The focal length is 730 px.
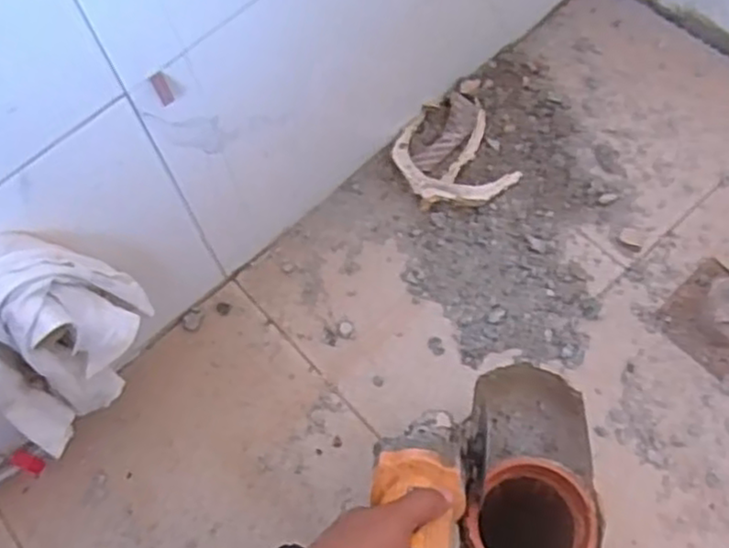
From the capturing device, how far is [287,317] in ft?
2.465

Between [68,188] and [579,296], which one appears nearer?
[68,188]

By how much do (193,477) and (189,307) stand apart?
0.174 metres

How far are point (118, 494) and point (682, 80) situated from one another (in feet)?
2.542

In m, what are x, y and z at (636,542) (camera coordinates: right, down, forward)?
(0.235, 0.231, 0.626)

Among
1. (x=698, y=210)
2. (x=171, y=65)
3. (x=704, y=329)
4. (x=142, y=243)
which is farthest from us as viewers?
(x=698, y=210)

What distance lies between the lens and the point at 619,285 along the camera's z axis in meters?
0.747

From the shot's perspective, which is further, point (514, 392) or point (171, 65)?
point (514, 392)

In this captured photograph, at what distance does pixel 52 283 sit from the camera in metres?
0.504

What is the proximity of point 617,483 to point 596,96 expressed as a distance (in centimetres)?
45.6

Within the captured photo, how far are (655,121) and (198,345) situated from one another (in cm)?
57.4

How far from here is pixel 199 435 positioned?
695mm

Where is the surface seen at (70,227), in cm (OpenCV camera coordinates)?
(-22.7, -3.6, 56.5)

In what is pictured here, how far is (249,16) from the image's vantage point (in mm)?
553

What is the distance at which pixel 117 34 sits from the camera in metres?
0.475

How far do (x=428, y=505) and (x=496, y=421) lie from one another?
0.767 feet

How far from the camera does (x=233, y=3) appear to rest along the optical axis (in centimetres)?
53.2

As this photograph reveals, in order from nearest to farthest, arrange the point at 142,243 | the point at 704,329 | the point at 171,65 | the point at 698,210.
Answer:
the point at 171,65, the point at 142,243, the point at 704,329, the point at 698,210

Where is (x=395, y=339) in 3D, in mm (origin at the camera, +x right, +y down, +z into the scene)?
(31, 65, 728)

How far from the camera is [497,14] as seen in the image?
0.837 m

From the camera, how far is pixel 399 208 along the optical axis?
0.798m

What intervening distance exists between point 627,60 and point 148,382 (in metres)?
0.674
